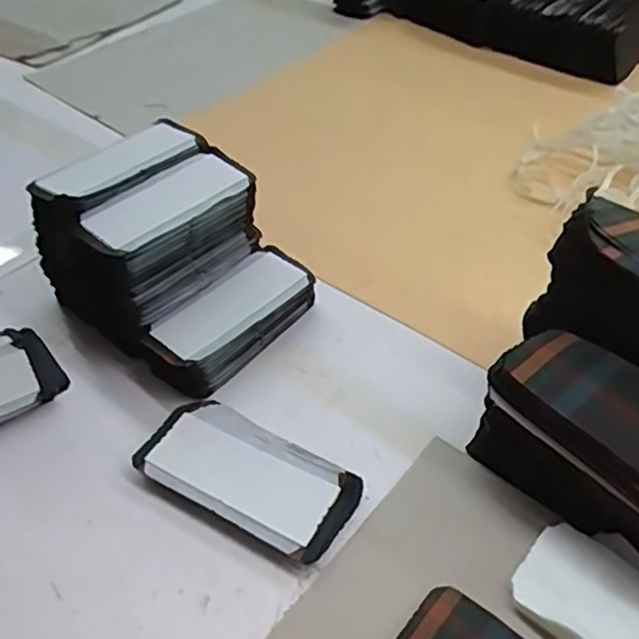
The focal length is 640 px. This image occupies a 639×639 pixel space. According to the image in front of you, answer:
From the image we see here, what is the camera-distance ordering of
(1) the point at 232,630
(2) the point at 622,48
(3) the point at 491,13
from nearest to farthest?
(1) the point at 232,630
(2) the point at 622,48
(3) the point at 491,13

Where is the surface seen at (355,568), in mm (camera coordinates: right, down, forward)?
(25, 174, 445)

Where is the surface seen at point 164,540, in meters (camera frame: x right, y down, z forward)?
(-0.114, 0.162, 0.466)

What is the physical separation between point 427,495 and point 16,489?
1.042 feet

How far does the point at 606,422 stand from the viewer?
1.357ft

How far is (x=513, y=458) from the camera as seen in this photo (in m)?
0.488

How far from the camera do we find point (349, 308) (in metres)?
0.615

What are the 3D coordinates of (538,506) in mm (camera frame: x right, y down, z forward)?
(165, 141, 480)

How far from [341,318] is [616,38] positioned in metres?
0.657

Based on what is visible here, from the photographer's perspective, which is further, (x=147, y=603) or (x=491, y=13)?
(x=491, y=13)

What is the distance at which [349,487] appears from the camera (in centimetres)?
47.9

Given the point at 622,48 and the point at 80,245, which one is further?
the point at 622,48

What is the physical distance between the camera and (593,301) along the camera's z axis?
50.0cm

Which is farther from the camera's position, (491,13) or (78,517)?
(491,13)

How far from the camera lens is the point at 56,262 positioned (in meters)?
0.577

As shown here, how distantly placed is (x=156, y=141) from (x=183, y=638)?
16.64 inches

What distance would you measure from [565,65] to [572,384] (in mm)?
735

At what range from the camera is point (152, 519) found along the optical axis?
1.567 ft

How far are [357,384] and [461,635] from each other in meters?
0.222

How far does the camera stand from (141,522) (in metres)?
0.477

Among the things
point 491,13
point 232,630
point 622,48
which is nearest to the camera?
point 232,630

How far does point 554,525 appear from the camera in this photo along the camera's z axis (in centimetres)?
45.8

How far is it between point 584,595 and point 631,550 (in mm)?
58
